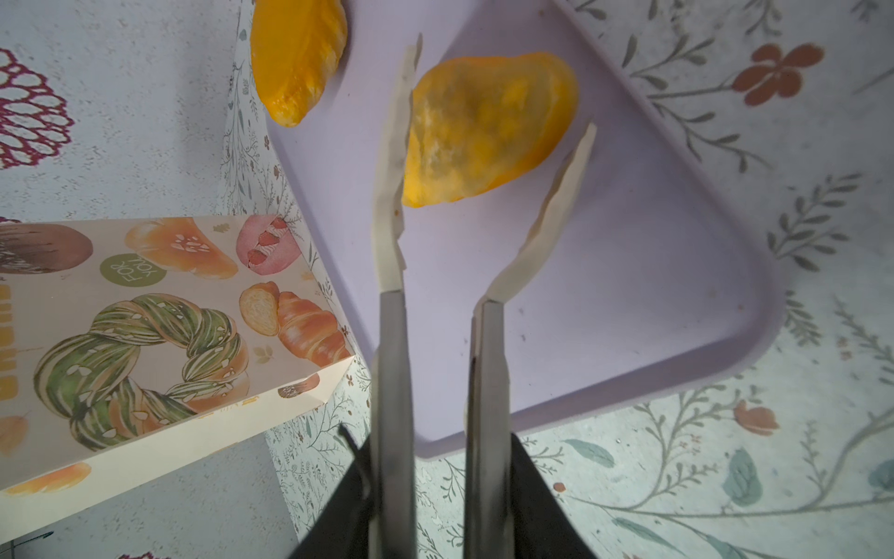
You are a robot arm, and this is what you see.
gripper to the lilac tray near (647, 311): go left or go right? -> Right
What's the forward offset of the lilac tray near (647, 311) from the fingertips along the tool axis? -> 5.3 cm
